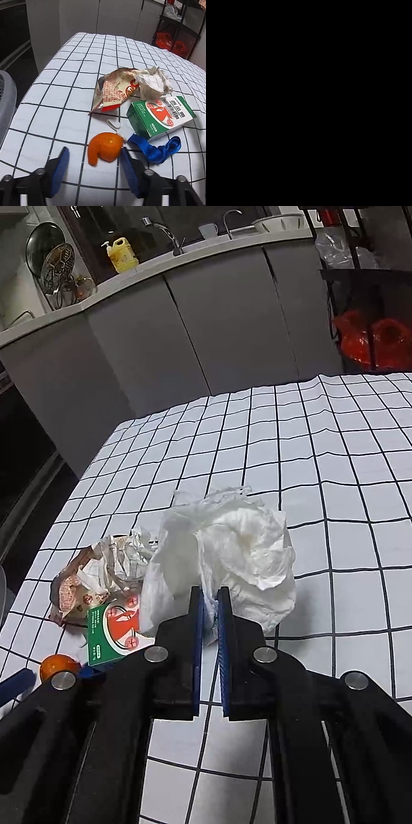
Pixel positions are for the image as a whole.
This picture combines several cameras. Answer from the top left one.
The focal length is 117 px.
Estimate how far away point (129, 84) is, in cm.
17.3
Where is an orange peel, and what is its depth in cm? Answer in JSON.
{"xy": [104, 149], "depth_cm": 11.1}
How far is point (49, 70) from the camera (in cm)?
20.6
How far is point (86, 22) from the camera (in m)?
0.75
